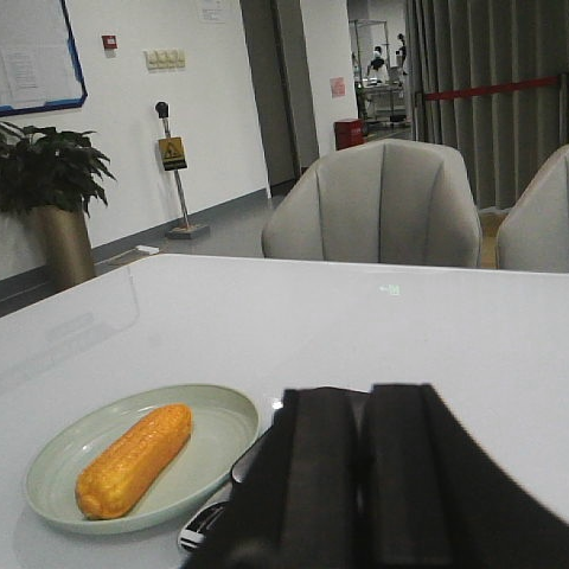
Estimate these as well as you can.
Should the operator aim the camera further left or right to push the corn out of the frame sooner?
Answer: right
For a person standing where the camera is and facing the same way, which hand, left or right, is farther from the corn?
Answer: right
